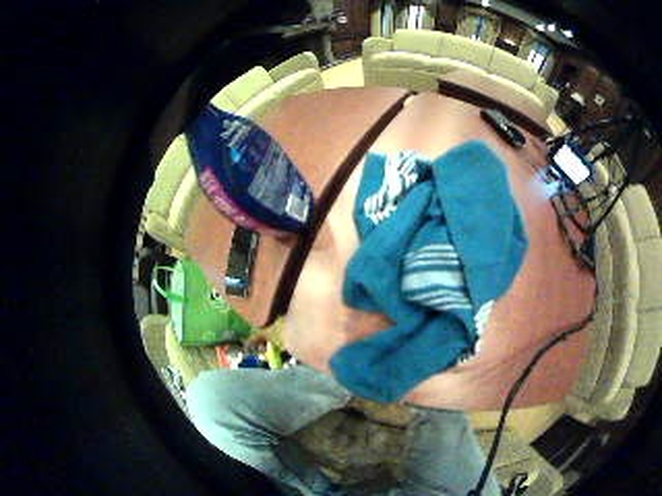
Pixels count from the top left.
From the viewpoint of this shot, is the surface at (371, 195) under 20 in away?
Yes.

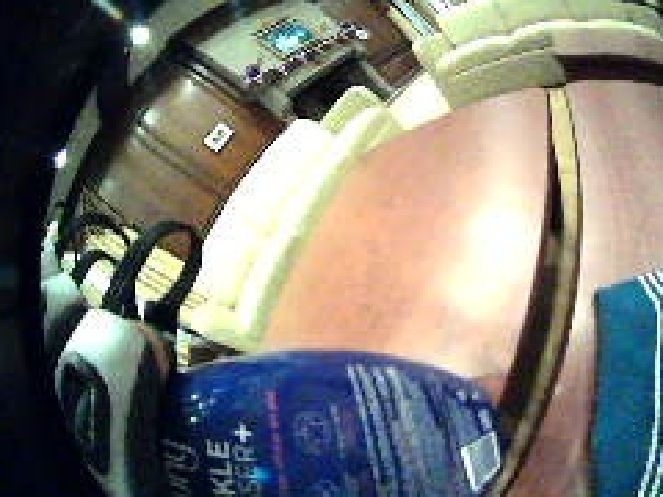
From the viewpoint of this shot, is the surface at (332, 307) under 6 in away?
No.

